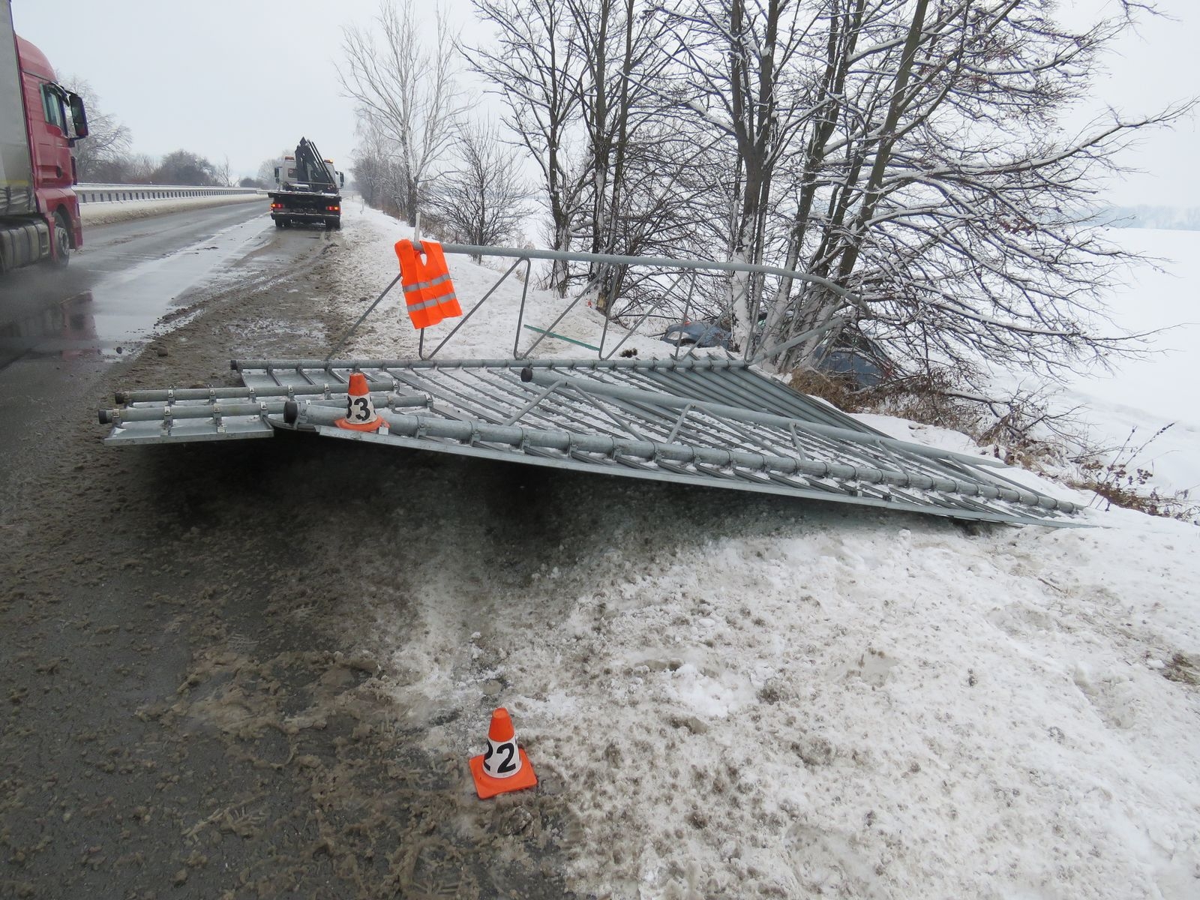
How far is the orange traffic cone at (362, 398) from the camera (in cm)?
330.1
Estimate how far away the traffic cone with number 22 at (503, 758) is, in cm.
246.7
